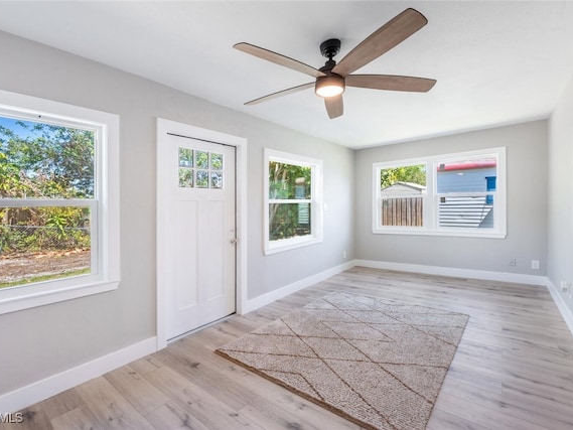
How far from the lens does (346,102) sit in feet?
10.9

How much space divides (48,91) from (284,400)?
272 centimetres

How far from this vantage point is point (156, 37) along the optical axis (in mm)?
1950

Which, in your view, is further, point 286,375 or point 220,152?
point 220,152

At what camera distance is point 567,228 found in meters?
3.09

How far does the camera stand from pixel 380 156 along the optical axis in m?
5.84

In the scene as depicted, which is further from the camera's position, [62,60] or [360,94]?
[360,94]

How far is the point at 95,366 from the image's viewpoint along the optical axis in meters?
2.18

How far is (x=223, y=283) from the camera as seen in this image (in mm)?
3362

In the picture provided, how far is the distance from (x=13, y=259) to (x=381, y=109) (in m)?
3.81

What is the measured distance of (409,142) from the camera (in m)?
5.47

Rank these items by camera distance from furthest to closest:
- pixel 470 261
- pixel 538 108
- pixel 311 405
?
1. pixel 470 261
2. pixel 538 108
3. pixel 311 405

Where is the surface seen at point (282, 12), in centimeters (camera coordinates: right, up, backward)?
(-3, 123, -174)

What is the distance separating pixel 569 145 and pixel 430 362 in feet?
8.48

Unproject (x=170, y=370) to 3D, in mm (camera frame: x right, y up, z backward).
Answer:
(-944, -1258, -2297)

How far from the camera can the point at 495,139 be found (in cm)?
473

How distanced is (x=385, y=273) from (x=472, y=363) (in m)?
3.11

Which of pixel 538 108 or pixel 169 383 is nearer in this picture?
pixel 169 383

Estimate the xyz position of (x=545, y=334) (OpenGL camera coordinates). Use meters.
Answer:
(2.49, -1.16, -2.88)

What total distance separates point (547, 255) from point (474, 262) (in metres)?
0.92

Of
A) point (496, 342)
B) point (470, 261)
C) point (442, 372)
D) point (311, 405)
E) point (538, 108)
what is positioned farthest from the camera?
point (470, 261)

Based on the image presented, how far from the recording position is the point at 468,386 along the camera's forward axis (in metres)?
2.10

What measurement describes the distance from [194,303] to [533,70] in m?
3.93
